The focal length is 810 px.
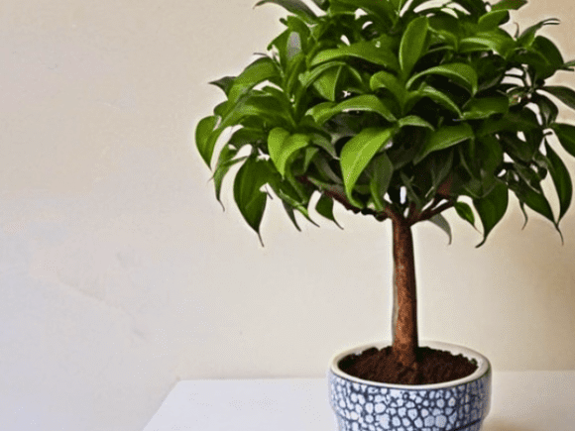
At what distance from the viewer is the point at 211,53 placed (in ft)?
3.64

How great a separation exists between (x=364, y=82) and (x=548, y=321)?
2.00 feet

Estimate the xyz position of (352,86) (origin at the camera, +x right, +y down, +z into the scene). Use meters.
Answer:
(0.05, -0.11, 0.67)

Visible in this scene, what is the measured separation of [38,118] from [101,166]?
0.10 m

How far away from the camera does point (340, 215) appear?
1.12 m

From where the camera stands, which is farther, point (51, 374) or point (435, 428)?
point (51, 374)

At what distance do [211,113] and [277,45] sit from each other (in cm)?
38

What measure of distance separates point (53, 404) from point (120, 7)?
560mm

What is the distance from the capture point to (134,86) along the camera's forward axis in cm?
112

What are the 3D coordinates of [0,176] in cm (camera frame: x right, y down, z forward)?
(-39, -5, 115)

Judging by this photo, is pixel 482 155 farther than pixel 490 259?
No

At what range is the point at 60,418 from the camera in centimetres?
119

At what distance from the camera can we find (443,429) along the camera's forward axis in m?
0.69

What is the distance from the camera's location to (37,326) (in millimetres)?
1171

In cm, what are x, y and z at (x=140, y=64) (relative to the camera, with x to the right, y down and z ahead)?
(-20, -20, 112)

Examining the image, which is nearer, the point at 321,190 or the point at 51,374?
the point at 321,190

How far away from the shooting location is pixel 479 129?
2.10ft

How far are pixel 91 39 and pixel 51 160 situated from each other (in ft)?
0.56

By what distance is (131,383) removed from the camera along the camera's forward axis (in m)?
1.17

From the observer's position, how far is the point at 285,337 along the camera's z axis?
115 cm

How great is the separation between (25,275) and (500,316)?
663 mm
